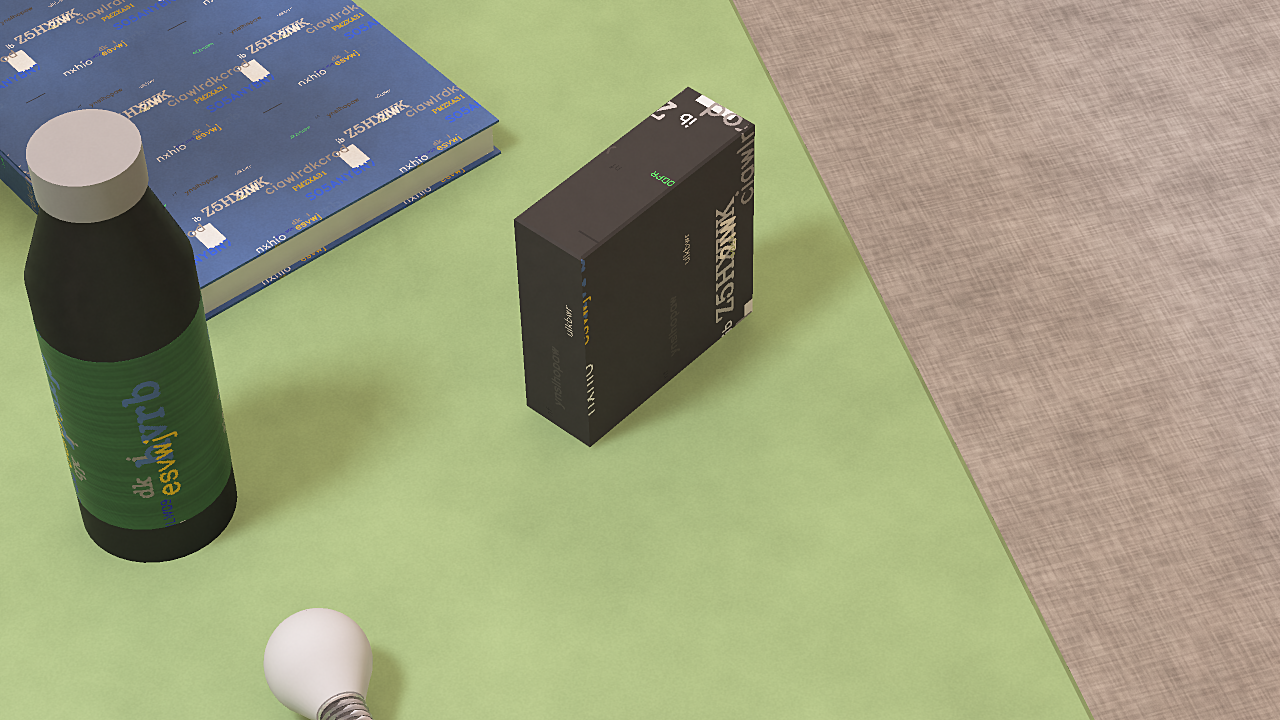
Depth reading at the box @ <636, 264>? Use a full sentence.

The camera sees the box @ <636, 264> at a depth of 83.6 cm.

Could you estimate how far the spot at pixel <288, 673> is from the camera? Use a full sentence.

Measured from the camera, the spot at pixel <288, 673> is 78.3 cm away.

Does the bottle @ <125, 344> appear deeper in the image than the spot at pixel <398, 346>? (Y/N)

N

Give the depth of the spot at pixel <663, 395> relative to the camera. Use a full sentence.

The picture puts the spot at pixel <663, 395> at a depth of 88.3 cm.

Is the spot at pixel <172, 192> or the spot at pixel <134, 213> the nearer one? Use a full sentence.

Comparing the spot at pixel <172, 192> and the spot at pixel <134, 213>, the smaller distance from the camera belongs to the spot at pixel <134, 213>.

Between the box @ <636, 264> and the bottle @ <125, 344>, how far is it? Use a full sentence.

In the real scene, the bottle @ <125, 344> and the box @ <636, 264> are separated by 15.1 cm, point to point.

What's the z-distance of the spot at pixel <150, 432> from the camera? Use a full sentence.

The spot at pixel <150, 432> sits 80.2 cm from the camera.

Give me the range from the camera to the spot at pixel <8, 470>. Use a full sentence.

Looking through the camera, the spot at pixel <8, 470> is about 86.7 cm away.

